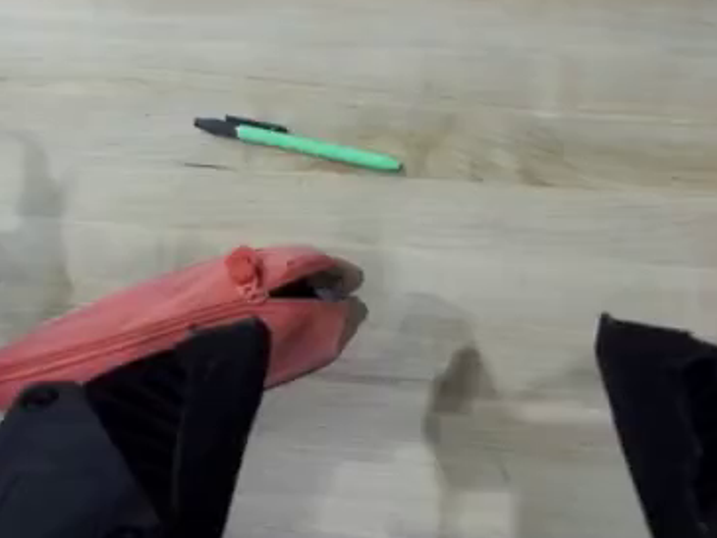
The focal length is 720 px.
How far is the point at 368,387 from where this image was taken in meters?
0.45

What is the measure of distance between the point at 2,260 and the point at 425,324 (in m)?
0.30

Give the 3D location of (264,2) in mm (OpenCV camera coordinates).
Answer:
(-65, -187, 519)

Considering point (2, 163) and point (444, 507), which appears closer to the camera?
point (444, 507)

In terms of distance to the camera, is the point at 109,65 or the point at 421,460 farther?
the point at 109,65

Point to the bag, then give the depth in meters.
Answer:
(146, 324), 0.397 meters

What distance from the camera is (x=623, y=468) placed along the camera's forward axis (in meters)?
0.41

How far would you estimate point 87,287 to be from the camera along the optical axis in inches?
20.05

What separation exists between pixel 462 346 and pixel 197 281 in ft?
0.54

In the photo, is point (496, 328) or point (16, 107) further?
point (16, 107)

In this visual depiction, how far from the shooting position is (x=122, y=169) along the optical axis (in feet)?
1.70

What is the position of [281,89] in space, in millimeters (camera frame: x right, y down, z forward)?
(-51, -123, 503)

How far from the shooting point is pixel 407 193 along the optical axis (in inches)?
18.52

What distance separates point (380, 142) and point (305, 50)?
0.286ft

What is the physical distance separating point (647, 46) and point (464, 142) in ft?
0.44

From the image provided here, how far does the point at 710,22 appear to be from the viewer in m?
0.45

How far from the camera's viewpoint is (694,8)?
450 millimetres

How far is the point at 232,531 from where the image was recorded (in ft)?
1.50
